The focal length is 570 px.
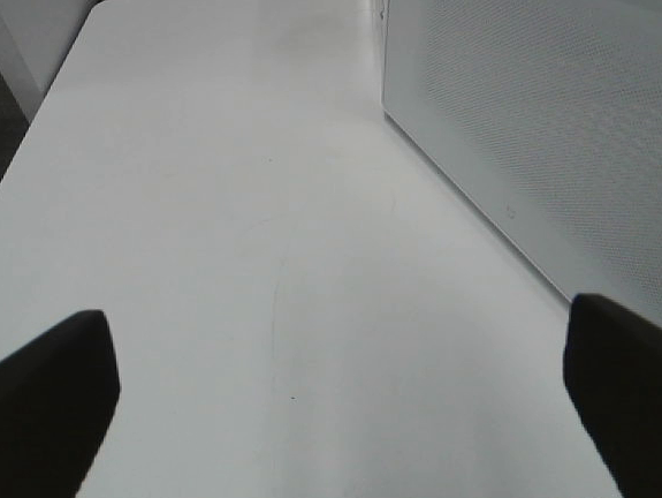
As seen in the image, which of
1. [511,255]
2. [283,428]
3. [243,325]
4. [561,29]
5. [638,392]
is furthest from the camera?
[511,255]

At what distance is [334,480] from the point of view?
34.6 cm

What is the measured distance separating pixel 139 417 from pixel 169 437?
0.025m

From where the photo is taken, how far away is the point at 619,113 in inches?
11.88

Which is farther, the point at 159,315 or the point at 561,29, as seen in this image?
the point at 159,315

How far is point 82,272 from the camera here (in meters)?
0.447

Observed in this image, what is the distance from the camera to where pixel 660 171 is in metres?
0.293

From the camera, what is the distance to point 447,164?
0.485 m

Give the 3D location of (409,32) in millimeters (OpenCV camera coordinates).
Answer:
(64, -176, 454)

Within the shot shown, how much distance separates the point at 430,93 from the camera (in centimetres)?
46.2

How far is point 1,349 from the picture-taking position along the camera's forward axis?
40.8 centimetres

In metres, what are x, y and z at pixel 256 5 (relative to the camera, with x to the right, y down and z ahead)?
(-0.092, -0.299, 0.685)

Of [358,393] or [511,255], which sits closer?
[358,393]

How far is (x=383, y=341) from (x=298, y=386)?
2.60 inches

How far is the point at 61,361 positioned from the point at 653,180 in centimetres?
29.9

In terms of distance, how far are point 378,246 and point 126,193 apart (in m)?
0.225

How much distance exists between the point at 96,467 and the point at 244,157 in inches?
10.89

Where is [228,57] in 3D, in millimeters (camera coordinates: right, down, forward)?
(-113, -212, 620)

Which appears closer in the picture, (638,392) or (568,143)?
(638,392)

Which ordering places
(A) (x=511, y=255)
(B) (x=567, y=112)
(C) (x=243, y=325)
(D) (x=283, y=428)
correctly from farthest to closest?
(A) (x=511, y=255), (C) (x=243, y=325), (D) (x=283, y=428), (B) (x=567, y=112)

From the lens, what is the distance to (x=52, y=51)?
0.612 m

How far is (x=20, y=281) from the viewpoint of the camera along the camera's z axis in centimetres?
44.4

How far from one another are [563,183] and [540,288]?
9.2cm
